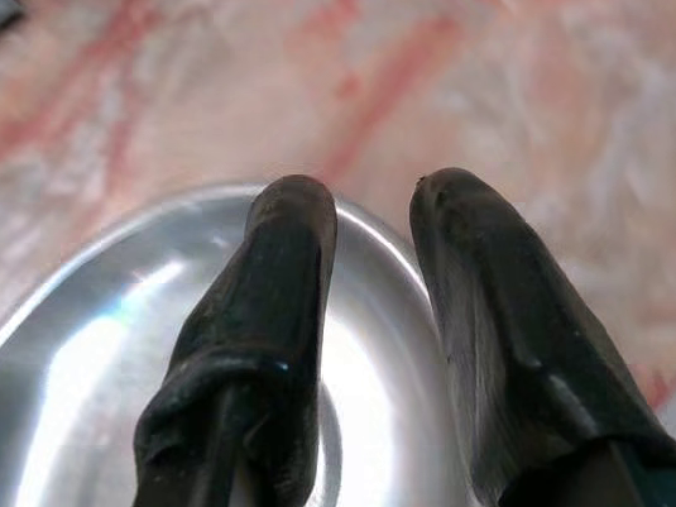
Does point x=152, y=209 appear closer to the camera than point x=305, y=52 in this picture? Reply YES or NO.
YES.
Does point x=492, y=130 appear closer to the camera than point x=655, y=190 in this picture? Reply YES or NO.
NO.
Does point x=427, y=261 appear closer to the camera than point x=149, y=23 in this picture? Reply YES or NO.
YES.
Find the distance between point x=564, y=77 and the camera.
21.3 cm, roughly.
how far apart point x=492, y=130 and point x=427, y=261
About 14.0 cm apart.
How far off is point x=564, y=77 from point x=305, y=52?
Approximately 14.3 cm.
